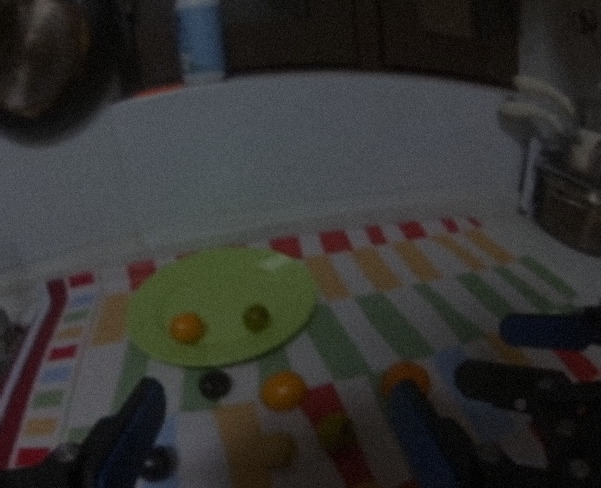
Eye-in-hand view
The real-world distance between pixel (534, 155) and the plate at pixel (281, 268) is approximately 21.5 inches.
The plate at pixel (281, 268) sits 17.1 inches from the camera.
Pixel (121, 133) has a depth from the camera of 15.5 inches.
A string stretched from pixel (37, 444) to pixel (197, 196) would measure 14.4 inches.
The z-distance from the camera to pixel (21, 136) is 13.0 inches.
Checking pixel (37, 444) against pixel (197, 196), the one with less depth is pixel (37, 444).
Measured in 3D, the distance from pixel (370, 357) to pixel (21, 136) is 19.5 inches.
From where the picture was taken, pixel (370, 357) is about 12.3 inches away.
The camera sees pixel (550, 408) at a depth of 3.2 inches.
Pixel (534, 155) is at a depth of 22.0 inches.
